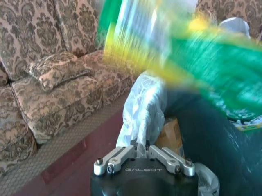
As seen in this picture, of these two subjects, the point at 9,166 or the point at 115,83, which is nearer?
the point at 9,166

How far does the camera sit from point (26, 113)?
908 mm

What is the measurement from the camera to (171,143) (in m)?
0.291

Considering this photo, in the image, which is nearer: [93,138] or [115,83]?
[93,138]

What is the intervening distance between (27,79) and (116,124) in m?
0.975

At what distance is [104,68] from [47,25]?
2.053ft

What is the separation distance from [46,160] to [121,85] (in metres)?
0.772

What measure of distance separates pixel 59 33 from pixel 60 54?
0.860ft

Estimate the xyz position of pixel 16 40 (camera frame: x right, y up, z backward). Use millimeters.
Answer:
(-1006, 379, -1154)

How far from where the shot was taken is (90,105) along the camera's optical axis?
3.733ft

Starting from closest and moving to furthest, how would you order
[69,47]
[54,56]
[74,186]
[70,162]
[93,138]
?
[74,186] → [70,162] → [93,138] → [54,56] → [69,47]

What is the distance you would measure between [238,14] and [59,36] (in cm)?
202.6

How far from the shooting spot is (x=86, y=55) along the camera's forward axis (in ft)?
5.254

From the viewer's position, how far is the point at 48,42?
131.9 cm

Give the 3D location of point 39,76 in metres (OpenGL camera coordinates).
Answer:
(-0.740, 0.130, -1.055)

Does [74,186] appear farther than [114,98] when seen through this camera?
No

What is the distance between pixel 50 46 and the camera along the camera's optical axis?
133.4cm

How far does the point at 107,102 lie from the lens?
1.275 metres

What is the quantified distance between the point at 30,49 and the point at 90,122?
0.761 metres

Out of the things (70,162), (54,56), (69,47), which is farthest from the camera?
(69,47)

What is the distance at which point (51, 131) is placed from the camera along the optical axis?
950mm

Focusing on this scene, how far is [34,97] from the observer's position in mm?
1004

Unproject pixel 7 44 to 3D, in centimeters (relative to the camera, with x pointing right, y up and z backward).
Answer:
(-105.3, 34.4, -112.3)
